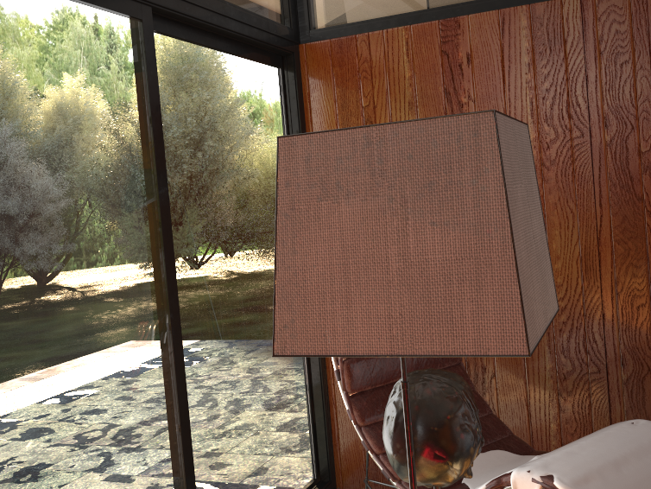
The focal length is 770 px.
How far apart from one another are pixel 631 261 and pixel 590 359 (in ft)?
1.34

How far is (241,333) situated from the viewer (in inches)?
112

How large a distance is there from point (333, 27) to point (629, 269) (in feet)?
5.11

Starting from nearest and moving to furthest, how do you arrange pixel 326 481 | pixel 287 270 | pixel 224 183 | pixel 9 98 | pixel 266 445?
pixel 287 270
pixel 9 98
pixel 224 183
pixel 266 445
pixel 326 481

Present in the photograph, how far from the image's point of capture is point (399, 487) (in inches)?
91.9

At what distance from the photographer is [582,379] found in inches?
118

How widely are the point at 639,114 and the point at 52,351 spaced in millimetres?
2191

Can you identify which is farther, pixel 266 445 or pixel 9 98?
pixel 266 445

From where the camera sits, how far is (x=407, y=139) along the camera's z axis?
89cm

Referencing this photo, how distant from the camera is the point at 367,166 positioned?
91 centimetres

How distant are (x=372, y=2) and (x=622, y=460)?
206 centimetres

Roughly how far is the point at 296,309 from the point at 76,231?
47.2 inches

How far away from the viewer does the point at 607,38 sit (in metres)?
2.85

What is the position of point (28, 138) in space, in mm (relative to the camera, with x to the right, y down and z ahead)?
(-717, -255, 1834)

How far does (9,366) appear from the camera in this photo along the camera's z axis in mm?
1744

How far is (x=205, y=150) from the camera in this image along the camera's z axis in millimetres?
2676

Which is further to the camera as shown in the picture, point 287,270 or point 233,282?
point 233,282

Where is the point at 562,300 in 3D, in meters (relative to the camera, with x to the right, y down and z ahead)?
(0.92, 0.22, 2.99)

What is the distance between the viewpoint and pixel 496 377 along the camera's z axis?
3115mm

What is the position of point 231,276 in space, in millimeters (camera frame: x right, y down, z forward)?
(-342, 118, 2795)

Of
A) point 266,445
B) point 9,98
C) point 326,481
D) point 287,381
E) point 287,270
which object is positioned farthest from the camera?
point 326,481

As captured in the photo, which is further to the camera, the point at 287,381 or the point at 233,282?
the point at 287,381

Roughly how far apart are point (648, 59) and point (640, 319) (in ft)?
3.15
